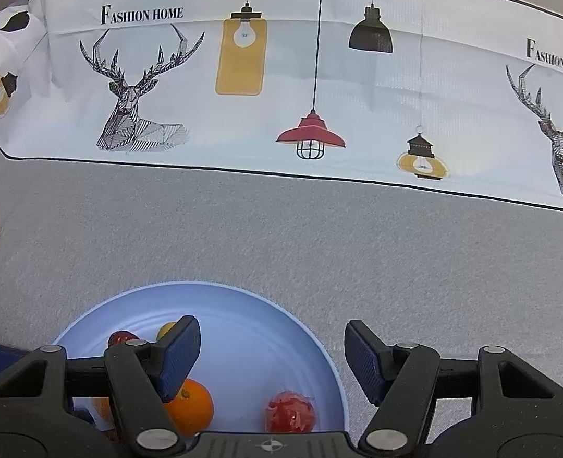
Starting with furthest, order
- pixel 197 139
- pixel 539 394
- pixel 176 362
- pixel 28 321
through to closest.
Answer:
1. pixel 197 139
2. pixel 28 321
3. pixel 176 362
4. pixel 539 394

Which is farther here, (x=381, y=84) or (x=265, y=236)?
(x=381, y=84)

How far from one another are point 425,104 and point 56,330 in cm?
48.3

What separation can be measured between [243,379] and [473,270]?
230 mm

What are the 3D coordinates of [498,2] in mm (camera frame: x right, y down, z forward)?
(311, -322, 427)

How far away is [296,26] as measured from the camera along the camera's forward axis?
46.9cm

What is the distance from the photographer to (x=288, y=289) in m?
0.312

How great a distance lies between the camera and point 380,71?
469mm

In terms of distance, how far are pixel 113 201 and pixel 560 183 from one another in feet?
1.857

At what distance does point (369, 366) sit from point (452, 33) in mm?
505

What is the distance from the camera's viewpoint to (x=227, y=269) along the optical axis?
326mm

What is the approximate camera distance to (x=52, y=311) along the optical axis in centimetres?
27.7

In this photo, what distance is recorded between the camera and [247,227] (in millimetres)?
365

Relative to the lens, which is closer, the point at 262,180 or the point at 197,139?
the point at 262,180

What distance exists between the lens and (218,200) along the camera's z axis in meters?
0.393

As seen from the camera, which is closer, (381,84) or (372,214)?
(372,214)

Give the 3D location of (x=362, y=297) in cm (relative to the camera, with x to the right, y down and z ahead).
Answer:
(6.5, 5.5, 30.8)

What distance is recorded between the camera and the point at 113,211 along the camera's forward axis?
1.228ft

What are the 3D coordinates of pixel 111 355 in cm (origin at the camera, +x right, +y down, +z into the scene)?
(-4.3, 3.2, 8.9)

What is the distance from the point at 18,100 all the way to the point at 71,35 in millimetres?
128

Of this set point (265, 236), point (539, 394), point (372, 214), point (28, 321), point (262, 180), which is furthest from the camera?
point (262, 180)

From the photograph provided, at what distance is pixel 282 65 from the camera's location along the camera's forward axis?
1.579 feet

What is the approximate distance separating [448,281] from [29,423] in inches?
13.00
